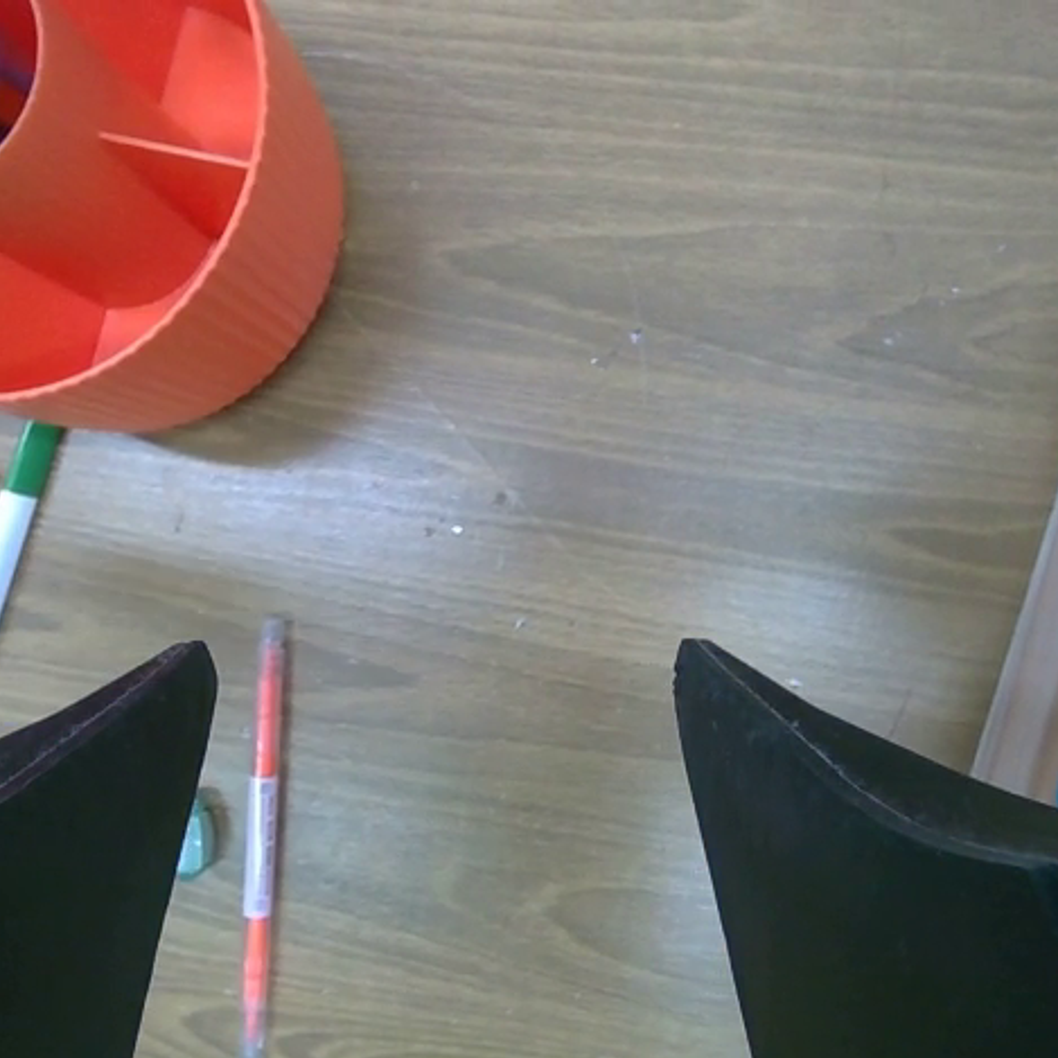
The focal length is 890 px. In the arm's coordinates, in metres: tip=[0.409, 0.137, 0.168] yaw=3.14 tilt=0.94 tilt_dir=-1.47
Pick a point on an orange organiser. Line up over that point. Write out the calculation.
Orange organiser: pixel (125, 265)
Where the gripper would land: (522, 632)
Offset right in the image ≈ -0.109 m
Offset up in the image ≈ 0.111 m
Image right, in the arm's axes = (cos(yaw), sin(yaw)) = (cos(3.14), sin(3.14)) = (-1.000, 0.002)
Image up, in the arm's axes = (-sin(yaw), cos(yaw)) = (-0.002, -1.000)
Move = offset right · image right + offset up · image up = -0.109 · (-1.000, 0.002) + 0.111 · (-0.002, -1.000) = (0.109, -0.111) m
Target = tip + move = (0.409, 0.137) + (0.109, -0.111) = (0.518, 0.026) m
Distance to move = √(0.109² + (-0.111)²) = 0.156 m
Lined up already (within 0.02 m)? 0.156 ≥ 0.02, so no
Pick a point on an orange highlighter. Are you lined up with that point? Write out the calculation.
Orange highlighter: pixel (271, 648)
Where the gripper would land: (522, 632)
Offset right in the image ≈ -0.088 m
Offset up in the image ≈ -0.005 m
Image right, in the arm's axes = (cos(yaw), sin(yaw)) = (cos(3.14), sin(3.14)) = (-1.000, 0.002)
Image up, in the arm's axes = (-sin(yaw), cos(yaw)) = (-0.002, -1.000)
Move = offset right · image right + offset up · image up = -0.088 · (-1.000, 0.002) + (-0.005) · (-0.002, -1.000) = (0.088, 0.005) m
Target = tip + move = (0.409, 0.137) + (0.088, 0.005) = (0.497, 0.142) m
Distance to move = √(0.088² + 0.005²) = 0.088 m
Lined up (within 0.02 m)? 0.088 ≥ 0.02, so no
